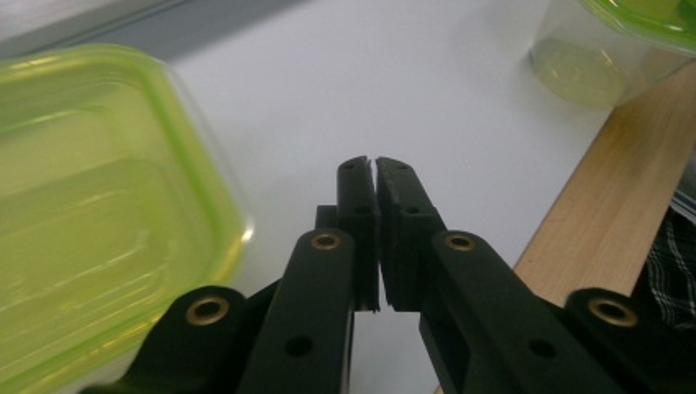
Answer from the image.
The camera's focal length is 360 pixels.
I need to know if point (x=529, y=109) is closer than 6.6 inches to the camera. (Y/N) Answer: N.
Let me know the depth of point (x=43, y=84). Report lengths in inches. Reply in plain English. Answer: The z-distance from the camera to point (x=43, y=84) is 7.0 inches.
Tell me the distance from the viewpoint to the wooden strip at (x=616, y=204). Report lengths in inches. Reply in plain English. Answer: In this image, the depth of the wooden strip at (x=616, y=204) is roughly 8.6 inches.
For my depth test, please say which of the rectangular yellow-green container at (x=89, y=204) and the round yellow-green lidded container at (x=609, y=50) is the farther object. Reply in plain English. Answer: Between the rectangular yellow-green container at (x=89, y=204) and the round yellow-green lidded container at (x=609, y=50), the more distant from the lens is the round yellow-green lidded container.
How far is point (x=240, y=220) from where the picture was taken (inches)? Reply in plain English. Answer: In camera coordinates, point (x=240, y=220) has a depth of 6.3 inches.
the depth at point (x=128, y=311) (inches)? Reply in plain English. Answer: Relative to the camera, point (x=128, y=311) sits at a depth of 5.3 inches.
